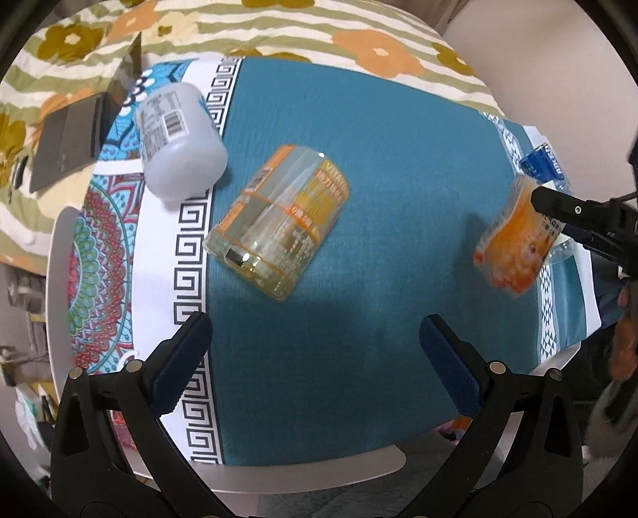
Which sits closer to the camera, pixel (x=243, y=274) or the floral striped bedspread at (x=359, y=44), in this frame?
pixel (x=243, y=274)

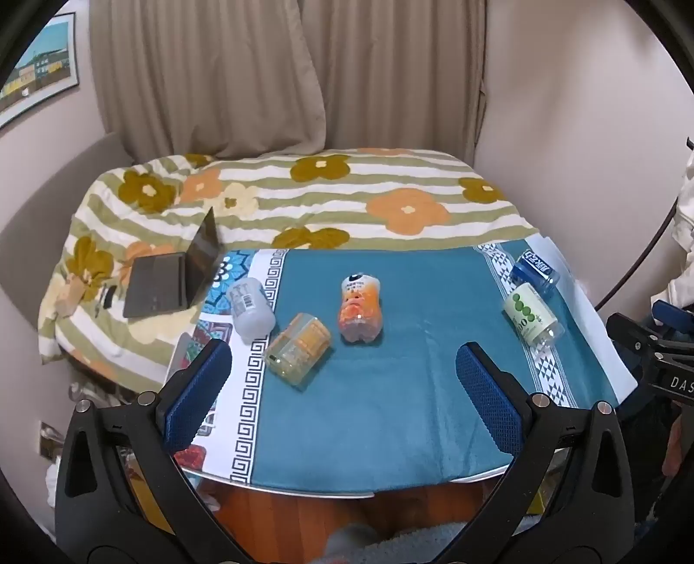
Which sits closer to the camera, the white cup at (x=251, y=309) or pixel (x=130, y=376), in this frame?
the white cup at (x=251, y=309)

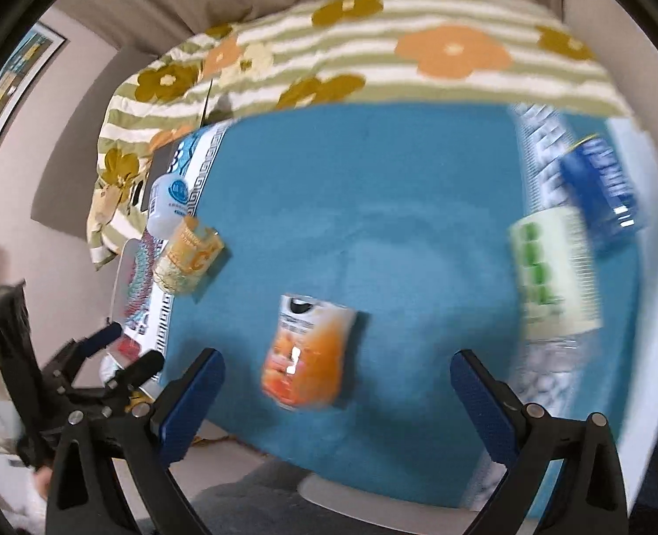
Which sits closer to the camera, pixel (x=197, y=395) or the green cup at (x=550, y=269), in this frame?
pixel (x=197, y=395)

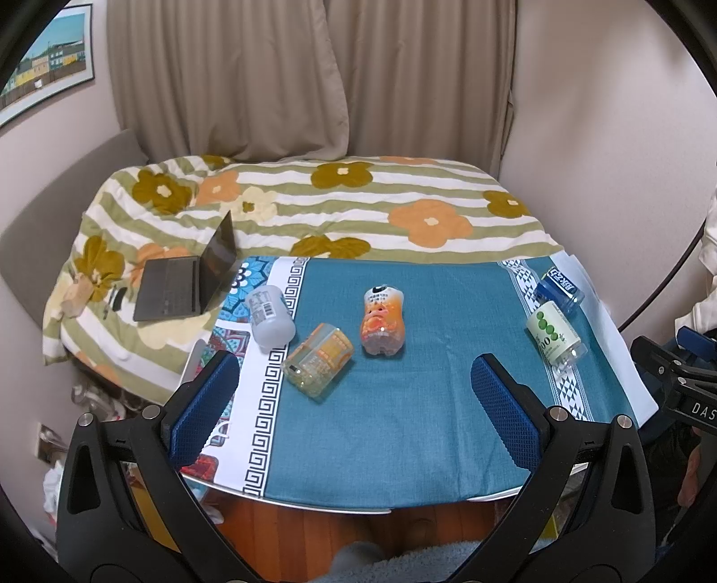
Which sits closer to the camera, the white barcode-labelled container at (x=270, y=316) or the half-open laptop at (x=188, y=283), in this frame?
the white barcode-labelled container

